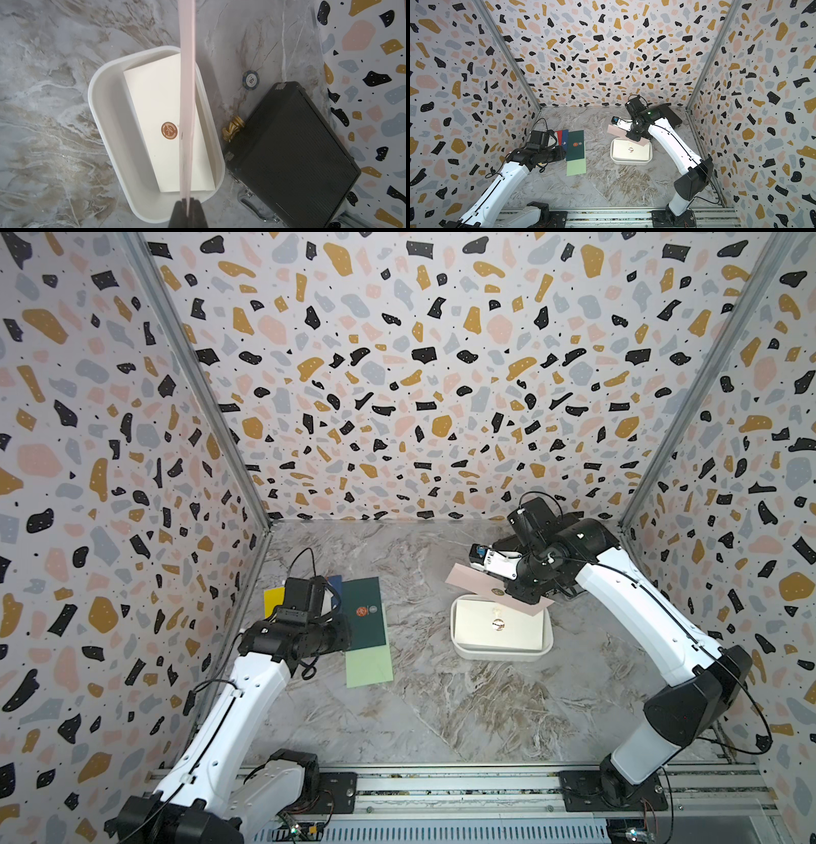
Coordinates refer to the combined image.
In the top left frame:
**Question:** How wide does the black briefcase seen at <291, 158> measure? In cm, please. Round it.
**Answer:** around 20 cm

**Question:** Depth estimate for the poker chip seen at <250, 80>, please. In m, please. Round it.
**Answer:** around 0.37 m

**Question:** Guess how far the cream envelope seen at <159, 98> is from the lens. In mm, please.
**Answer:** around 280 mm

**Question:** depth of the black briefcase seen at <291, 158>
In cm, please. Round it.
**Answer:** around 34 cm

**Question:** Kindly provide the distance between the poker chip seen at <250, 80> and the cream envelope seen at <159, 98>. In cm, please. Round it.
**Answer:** around 20 cm

